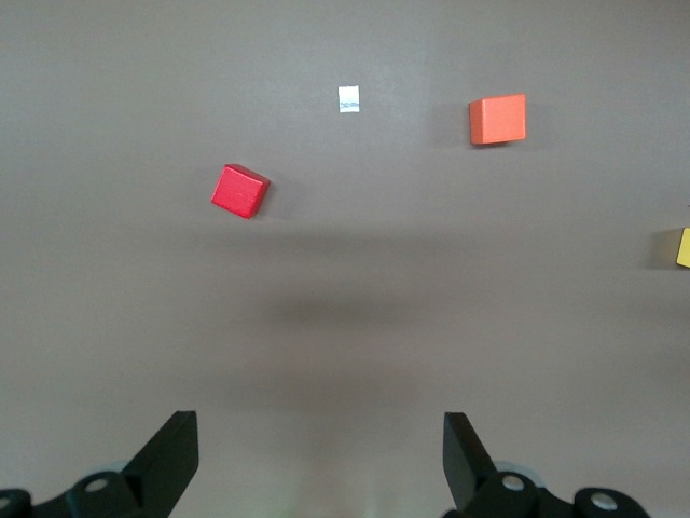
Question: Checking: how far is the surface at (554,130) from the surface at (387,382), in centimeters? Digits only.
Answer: 40.2

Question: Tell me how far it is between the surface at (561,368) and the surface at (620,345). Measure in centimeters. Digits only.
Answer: 8.8

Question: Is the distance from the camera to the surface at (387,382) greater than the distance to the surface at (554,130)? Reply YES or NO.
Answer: YES.

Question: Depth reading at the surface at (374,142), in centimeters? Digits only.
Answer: 51.8

